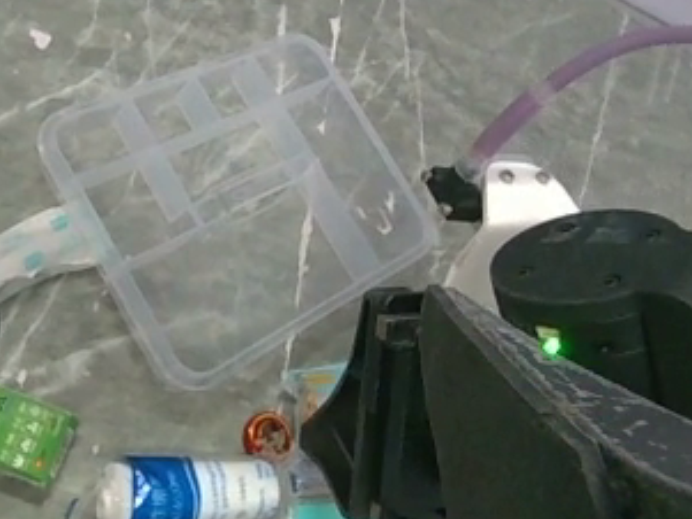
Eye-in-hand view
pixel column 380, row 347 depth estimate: 36.2cm
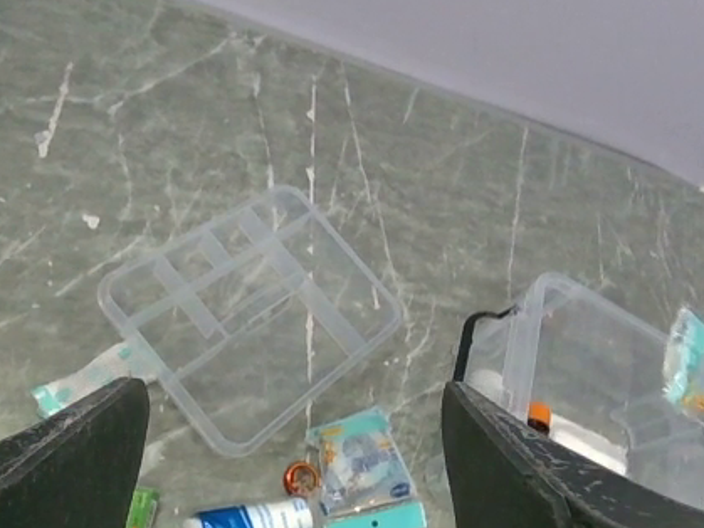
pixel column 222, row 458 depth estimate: 44.4cm
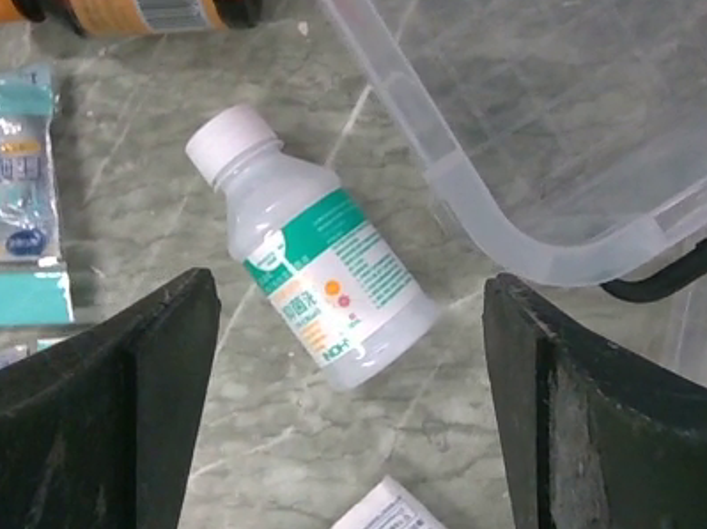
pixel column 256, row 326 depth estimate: 26.9cm
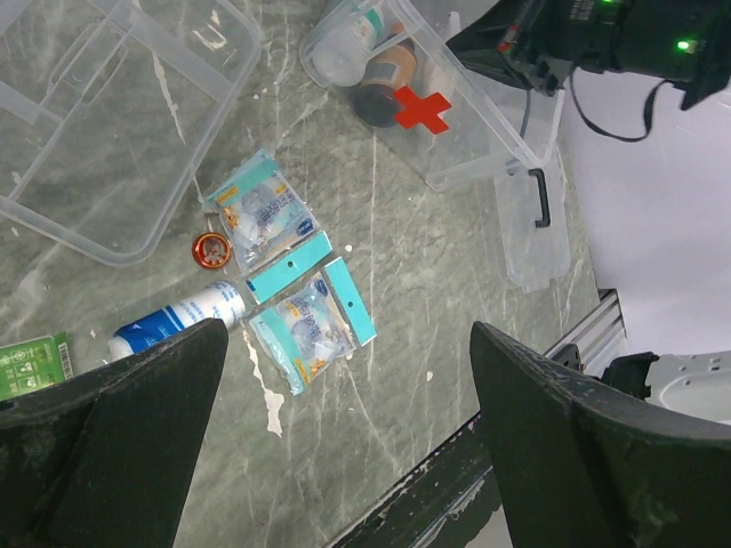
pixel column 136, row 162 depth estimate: 29.0cm
